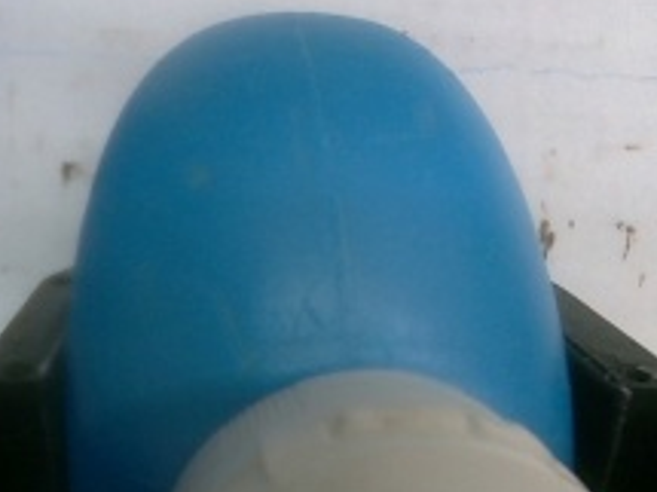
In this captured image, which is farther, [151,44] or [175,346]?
[151,44]

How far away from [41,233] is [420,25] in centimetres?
15.5

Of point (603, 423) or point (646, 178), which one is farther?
point (646, 178)

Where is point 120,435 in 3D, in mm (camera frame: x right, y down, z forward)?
(-23, 21, 70)

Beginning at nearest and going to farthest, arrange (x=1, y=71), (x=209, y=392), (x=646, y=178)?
(x=209, y=392)
(x=1, y=71)
(x=646, y=178)

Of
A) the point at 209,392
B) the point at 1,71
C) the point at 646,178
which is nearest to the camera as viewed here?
the point at 209,392

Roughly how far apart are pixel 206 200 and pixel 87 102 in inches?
6.81

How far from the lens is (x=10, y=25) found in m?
0.219

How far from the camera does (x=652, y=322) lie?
28.3 centimetres

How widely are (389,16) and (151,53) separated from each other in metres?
0.086

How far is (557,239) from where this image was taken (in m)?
0.271

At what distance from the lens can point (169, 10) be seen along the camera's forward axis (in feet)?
0.756

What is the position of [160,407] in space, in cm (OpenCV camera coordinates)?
(-1.8, 1.7, 6.9)

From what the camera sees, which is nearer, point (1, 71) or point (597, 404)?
point (597, 404)

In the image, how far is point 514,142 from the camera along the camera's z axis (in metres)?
0.263

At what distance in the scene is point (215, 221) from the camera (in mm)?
75

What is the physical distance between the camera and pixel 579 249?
273 millimetres

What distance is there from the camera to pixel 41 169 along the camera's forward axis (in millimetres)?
226

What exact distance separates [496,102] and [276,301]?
20.8 cm

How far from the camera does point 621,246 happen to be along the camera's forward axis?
277mm

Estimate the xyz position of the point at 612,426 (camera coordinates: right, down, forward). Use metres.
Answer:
(0.033, 0.021, 0.082)
